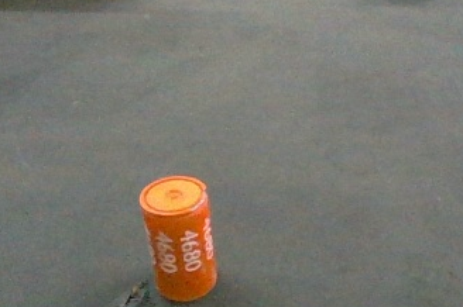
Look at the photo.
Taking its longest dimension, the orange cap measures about 9.1 cm.
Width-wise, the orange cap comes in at 4.1 cm.
